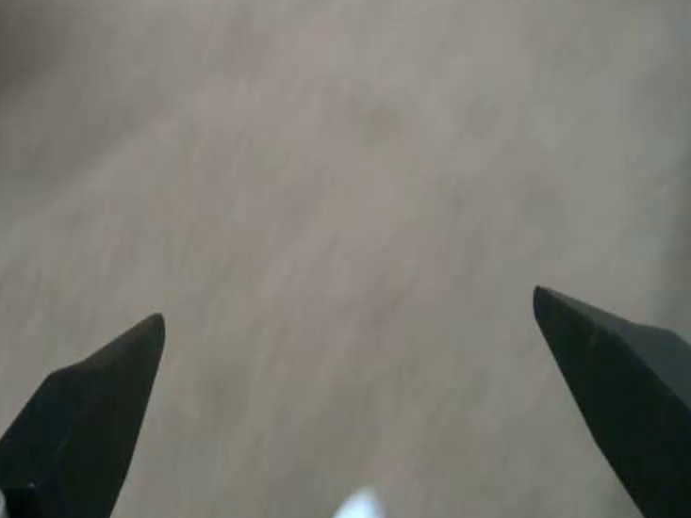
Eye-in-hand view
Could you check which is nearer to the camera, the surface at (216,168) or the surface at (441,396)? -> Closer: the surface at (441,396)
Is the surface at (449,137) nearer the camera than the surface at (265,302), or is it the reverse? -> That would be the surface at (265,302).
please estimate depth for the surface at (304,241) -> About 35.1cm from the camera.
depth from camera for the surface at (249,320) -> The depth is 31.3cm.
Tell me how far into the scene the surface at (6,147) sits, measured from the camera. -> Somewhere near 34.4cm.
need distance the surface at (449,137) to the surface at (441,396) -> About 19.9cm.
